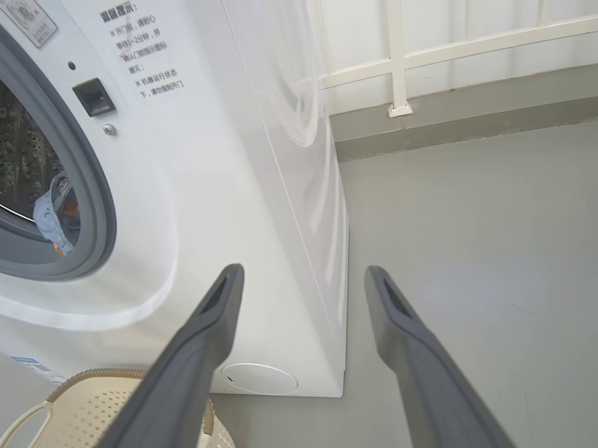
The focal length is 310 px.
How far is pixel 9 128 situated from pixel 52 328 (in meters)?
0.341

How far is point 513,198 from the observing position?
584mm

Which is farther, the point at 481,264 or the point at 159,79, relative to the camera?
the point at 481,264

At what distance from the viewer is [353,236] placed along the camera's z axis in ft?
2.091

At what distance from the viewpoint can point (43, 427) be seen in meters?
0.381

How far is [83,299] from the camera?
0.354m

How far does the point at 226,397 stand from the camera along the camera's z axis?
0.460 metres

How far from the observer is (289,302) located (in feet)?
0.880

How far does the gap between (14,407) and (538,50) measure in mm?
1392

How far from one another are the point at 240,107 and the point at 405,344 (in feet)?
0.509

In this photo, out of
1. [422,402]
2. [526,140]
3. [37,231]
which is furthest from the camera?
[526,140]

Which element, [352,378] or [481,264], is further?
[481,264]

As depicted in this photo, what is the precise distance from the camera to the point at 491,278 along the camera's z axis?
1.569 ft

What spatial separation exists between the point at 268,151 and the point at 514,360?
40.8 centimetres

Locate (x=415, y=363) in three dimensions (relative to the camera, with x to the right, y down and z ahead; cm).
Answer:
(2.6, 3.1, 6.8)

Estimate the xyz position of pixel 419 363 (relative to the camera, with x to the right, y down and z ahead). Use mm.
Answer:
(27, 31, 67)

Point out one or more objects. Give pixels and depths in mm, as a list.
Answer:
- round cover [260, 378]: 385 mm
- white railing [394, 61]: 756 mm

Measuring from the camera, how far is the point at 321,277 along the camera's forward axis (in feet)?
1.124
